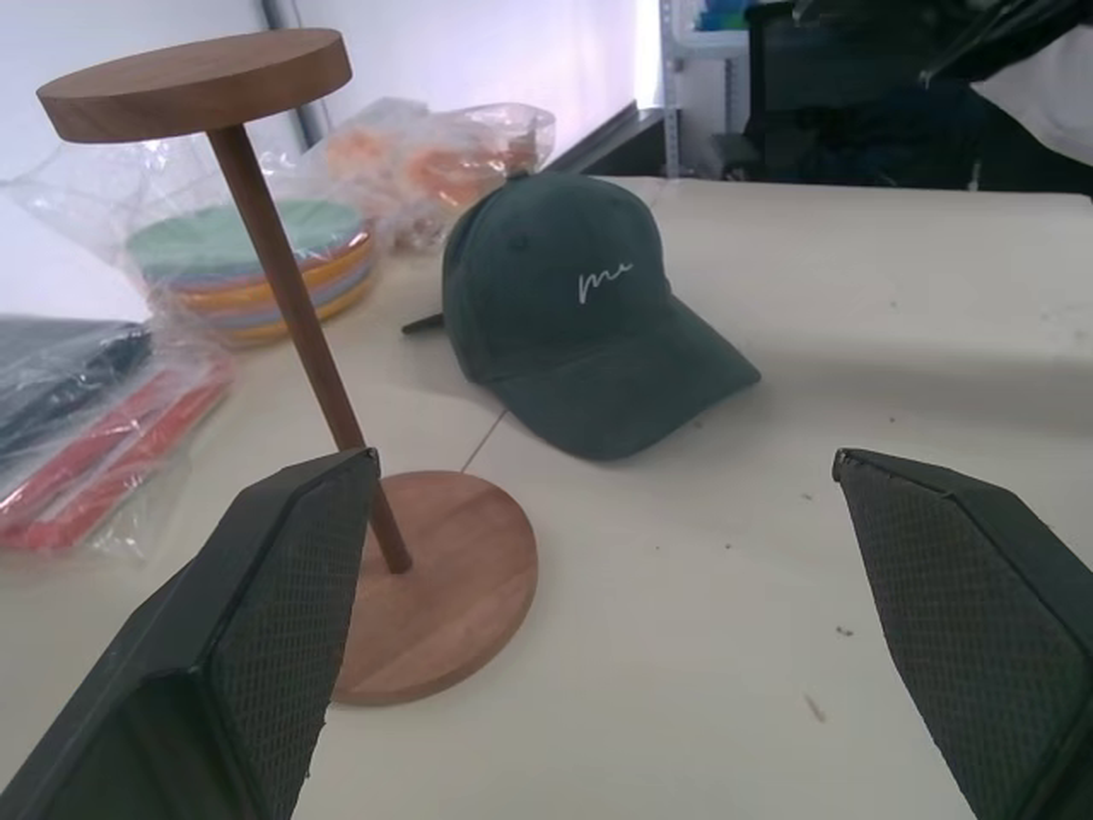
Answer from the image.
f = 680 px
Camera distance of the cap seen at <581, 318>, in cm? Maybe 44.5 centimeters.
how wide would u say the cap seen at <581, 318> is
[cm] It's about 16.1 centimeters across.
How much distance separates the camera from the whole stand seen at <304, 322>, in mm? Somewhere near 252 millimeters.
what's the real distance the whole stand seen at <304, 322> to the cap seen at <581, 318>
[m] That's roughly 0.225 meters.
